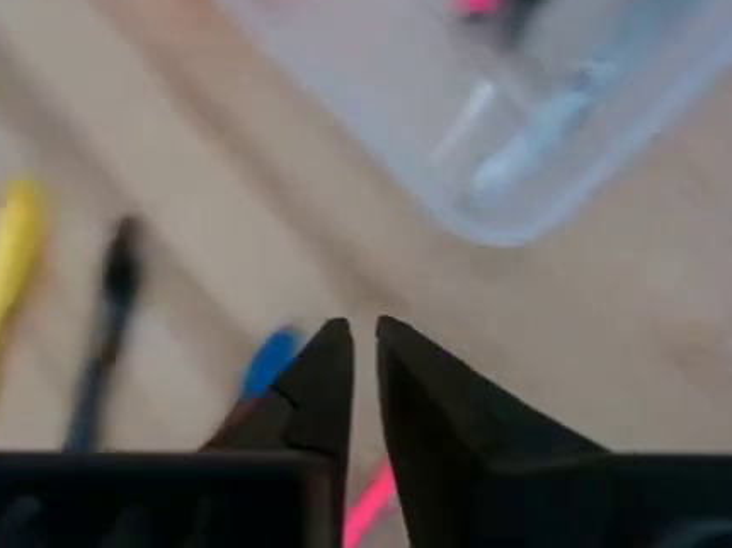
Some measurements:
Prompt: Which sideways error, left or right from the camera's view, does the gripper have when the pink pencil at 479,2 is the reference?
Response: Left.

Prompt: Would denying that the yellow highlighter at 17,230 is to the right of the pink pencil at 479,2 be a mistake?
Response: No.

